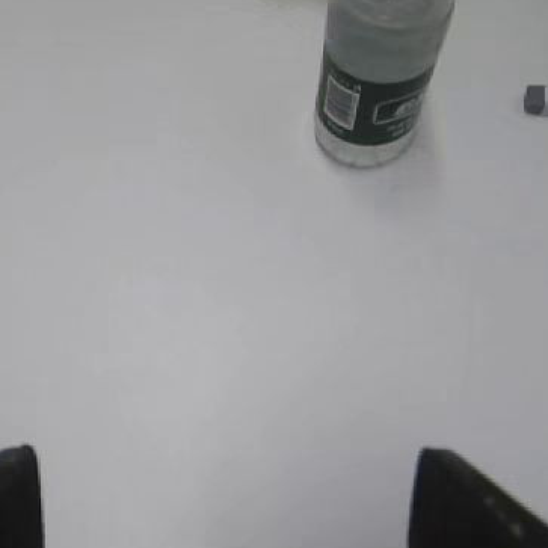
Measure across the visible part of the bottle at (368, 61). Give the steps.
Actual size: about 5.3 cm
Edge pixels: (323, 56), (431, 70)
Apparent size = sqrt((431 - 323)^2 + (70 - 56)^2) = 109 px
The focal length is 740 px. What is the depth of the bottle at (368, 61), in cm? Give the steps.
Depth = focal length * actual size / apparent size = 740 * 5.3 / 109 = 36.0 cm
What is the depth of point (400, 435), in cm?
37.1
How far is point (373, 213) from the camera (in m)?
0.42
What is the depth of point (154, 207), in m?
0.43
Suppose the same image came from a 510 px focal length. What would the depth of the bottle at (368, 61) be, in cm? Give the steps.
Depth = focal length * actual size / apparent size = 510 * 5.3 / 109 = 24.8 cm
